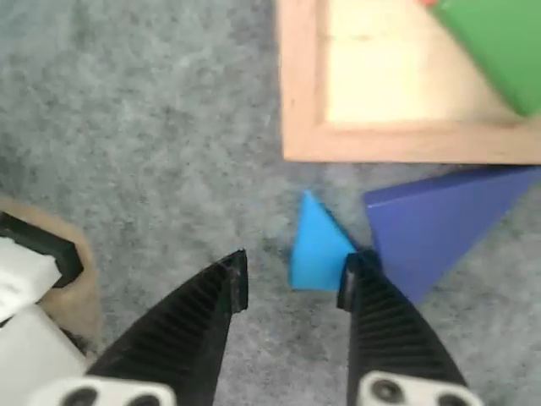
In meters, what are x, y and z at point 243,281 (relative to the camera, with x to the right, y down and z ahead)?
(-0.007, 0.025, 0.115)

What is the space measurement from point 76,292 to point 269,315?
0.075 m

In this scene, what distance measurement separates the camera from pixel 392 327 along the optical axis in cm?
9.2

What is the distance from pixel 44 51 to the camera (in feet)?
0.356

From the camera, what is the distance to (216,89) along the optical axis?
0.110m

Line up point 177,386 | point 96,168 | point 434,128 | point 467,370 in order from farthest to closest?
point 467,370
point 96,168
point 434,128
point 177,386

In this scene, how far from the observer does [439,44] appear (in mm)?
98

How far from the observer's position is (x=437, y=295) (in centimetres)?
13.8

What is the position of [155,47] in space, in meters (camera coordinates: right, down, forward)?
(-0.031, -0.041, 0.106)

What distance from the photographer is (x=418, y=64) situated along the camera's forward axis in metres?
0.101

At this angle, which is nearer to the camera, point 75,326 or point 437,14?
point 437,14

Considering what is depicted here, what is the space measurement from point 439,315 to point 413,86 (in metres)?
0.086

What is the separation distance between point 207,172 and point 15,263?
0.077 metres

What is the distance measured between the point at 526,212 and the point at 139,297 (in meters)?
0.138

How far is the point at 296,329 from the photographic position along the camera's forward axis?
0.494ft

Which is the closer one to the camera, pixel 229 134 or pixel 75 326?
pixel 229 134

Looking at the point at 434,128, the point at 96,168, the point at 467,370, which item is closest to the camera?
the point at 434,128

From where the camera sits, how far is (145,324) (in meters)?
0.092

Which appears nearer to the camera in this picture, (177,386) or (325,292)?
(177,386)

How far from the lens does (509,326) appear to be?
143mm

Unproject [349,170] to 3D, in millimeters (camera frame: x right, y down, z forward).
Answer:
(26, -9, 118)

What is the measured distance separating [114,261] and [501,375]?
0.159m

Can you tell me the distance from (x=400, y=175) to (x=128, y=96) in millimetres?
85
